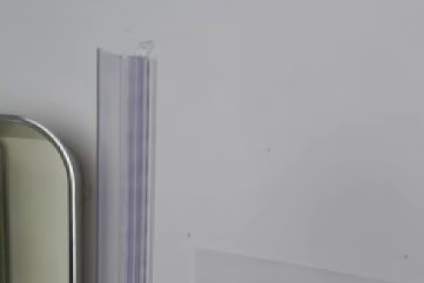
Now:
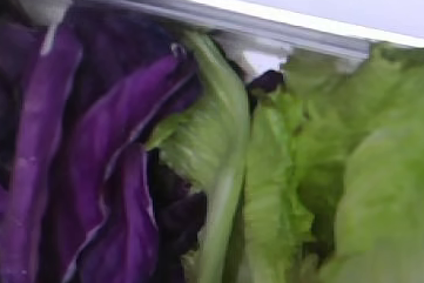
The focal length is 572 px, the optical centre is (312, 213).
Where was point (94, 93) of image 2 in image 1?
out of view
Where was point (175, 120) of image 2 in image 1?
out of view
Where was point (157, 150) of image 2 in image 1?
out of view
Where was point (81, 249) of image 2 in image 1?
out of view
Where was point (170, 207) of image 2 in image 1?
out of view
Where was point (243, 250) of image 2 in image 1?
out of view
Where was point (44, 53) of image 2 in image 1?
out of view
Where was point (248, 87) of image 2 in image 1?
out of view
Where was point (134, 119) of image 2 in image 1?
out of view
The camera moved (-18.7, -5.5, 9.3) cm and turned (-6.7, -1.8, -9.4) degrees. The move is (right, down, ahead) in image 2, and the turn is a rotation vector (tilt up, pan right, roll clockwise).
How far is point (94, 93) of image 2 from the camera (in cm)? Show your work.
In image 1: out of view, so can't triangulate
Depth by eye ≈ 18.2 cm
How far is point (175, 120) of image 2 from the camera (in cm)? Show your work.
In image 1: out of view, so can't triangulate
Depth by eye ≈ 17.9 cm
